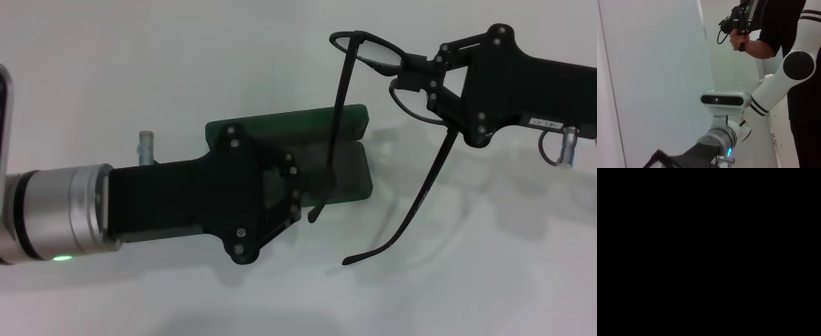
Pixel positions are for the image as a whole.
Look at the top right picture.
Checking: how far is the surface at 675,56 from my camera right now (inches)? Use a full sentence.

The range from the camera to the surface at 675,56 is 31.2 in.

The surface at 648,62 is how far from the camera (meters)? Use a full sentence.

The range from the camera to the surface at 648,62 is 0.808 m.

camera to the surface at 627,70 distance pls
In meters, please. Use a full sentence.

The surface at 627,70 appears at a camera distance of 0.819 m.

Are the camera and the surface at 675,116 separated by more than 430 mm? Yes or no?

Yes.

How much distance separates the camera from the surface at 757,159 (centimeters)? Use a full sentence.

The z-distance from the camera to the surface at 757,159 is 166.9 cm.

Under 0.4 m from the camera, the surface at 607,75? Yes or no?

No.

